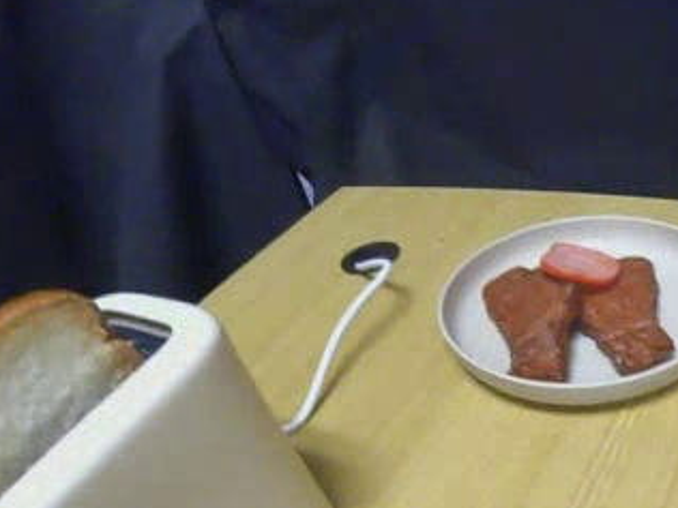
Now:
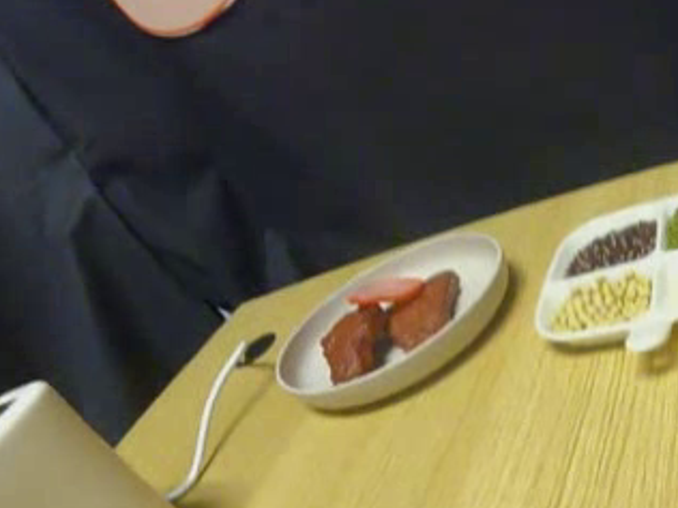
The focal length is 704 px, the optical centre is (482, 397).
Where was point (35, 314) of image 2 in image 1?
[96, 131]
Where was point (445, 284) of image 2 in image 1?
[642, 275]
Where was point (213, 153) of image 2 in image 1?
[360, 20]
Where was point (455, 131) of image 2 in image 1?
[659, 92]
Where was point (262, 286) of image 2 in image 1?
[358, 165]
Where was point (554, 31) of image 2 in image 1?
out of view
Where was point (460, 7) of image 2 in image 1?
out of view
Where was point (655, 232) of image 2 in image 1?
out of view
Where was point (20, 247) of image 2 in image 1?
[100, 64]
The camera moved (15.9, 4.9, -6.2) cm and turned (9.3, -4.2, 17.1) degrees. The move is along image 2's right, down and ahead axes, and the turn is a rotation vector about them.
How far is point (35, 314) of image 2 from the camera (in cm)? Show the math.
In image 1: (96, 131)
Lens distortion: too large to triangulate
Estimated depth ≈ 96.4 cm
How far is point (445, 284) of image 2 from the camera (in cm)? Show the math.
In image 1: (642, 275)
Lens distortion: too large to triangulate
Estimated depth ≈ 53.8 cm
